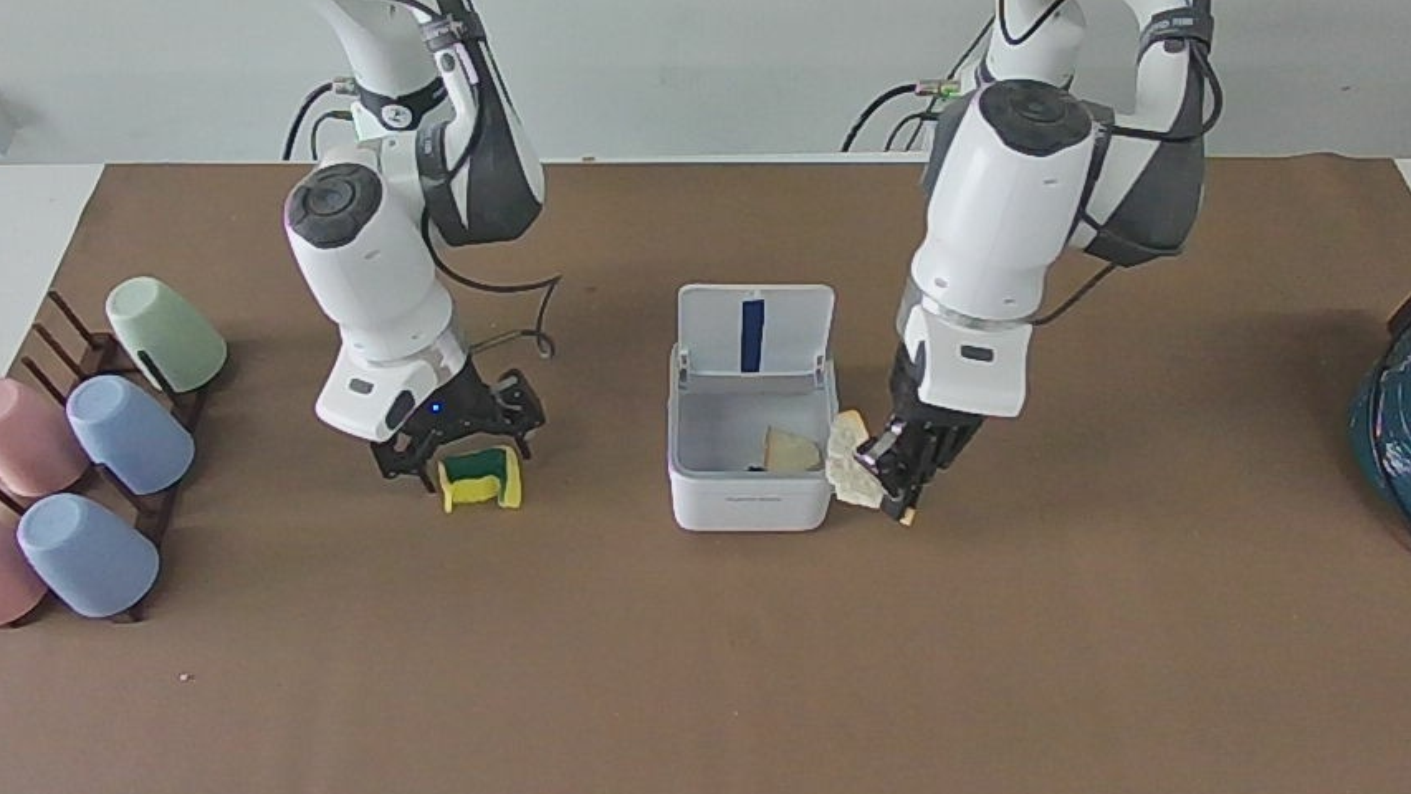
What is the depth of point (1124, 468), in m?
0.999
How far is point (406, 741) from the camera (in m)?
0.841
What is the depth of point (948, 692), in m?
0.873
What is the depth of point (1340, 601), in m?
0.928
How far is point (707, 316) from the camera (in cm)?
88.7
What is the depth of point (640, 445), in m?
1.008
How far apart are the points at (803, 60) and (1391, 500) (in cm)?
127.4
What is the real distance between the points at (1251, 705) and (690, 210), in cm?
75.7
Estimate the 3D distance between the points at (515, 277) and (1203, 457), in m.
0.746
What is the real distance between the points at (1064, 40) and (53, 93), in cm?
178.0
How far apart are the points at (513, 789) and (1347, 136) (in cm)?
214.0
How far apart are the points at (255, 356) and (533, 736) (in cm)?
50.6
